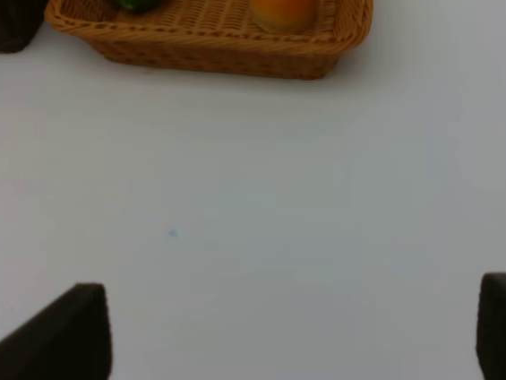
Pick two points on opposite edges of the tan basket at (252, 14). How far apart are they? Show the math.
Real size: about 29.0 cm
Endpoints: (46, 14), (371, 14)
Apparent size = 371 - 46 = 325 px
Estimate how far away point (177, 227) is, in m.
0.427
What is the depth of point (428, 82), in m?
0.516
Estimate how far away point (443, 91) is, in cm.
50.8
